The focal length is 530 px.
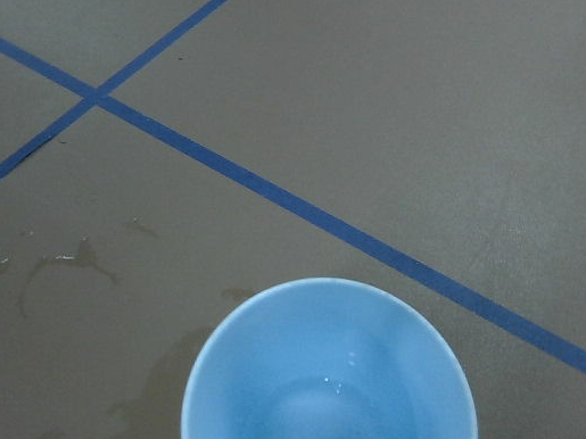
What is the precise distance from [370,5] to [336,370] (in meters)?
0.273

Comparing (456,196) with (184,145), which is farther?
(184,145)

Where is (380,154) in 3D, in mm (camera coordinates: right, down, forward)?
(49, -37, 295)

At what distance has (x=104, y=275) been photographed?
25.2 cm

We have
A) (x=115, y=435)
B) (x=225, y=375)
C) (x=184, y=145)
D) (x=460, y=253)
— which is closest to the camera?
(x=225, y=375)

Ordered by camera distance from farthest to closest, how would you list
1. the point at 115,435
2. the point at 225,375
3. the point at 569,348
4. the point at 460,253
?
the point at 460,253
the point at 569,348
the point at 115,435
the point at 225,375

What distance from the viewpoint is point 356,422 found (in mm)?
205

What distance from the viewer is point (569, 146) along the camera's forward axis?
0.979 ft

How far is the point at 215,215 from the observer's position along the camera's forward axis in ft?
0.893

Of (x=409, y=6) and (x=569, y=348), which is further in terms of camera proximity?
(x=409, y=6)

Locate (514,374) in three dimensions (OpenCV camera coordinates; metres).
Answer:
(0.095, 0.066, 0.226)

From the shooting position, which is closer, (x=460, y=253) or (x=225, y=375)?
(x=225, y=375)

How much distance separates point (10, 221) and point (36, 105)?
86mm

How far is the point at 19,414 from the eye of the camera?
21.6 centimetres

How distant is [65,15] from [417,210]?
0.281m

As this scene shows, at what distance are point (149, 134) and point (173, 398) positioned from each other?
0.506 feet

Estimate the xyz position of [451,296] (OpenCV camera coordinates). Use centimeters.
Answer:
(7.4, 3.6, 24.7)

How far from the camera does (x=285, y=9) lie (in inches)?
14.57

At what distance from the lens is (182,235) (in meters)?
0.265

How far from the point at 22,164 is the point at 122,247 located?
86 mm

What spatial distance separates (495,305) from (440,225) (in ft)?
0.156

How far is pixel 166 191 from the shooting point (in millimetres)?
281

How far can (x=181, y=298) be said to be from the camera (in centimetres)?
24.6
